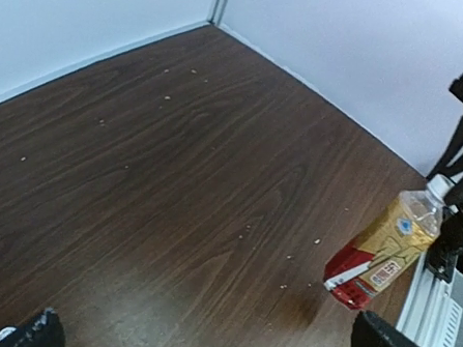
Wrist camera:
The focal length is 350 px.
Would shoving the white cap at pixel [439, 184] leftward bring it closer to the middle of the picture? yes
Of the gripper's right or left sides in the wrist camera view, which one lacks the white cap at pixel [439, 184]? left
